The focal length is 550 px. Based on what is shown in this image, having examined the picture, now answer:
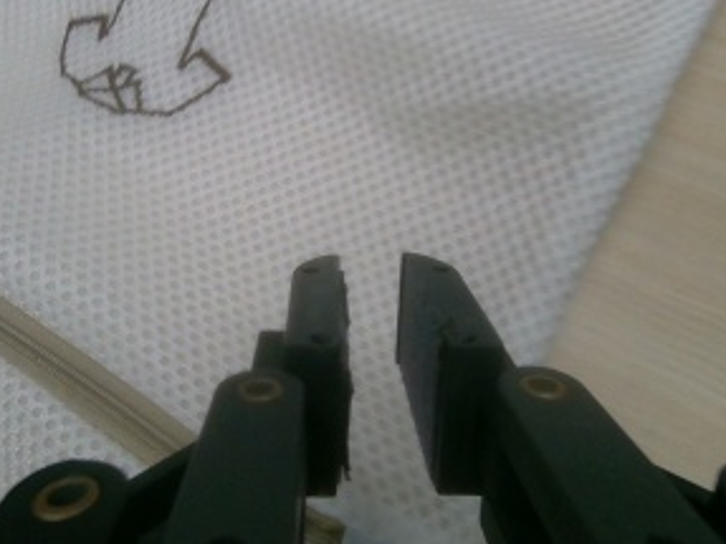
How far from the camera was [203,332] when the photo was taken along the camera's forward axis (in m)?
0.131

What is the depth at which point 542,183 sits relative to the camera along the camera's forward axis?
0.498 ft

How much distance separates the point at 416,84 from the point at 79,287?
4.32 inches

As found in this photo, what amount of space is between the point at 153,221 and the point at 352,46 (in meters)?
0.079

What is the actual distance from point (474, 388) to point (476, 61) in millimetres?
113

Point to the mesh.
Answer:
(418,112)

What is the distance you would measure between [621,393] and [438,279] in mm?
78

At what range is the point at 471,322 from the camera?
78 mm

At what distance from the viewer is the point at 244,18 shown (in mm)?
171

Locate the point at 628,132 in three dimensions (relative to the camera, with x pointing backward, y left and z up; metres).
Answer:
(-0.152, -0.071, 0.037)

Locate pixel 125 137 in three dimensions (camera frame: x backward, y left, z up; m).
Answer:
(-0.164, 0.074, 0.042)

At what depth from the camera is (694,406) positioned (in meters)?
0.140

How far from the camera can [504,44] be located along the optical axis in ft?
0.520

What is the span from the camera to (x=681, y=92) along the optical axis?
0.515 feet

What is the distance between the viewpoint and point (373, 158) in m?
0.155
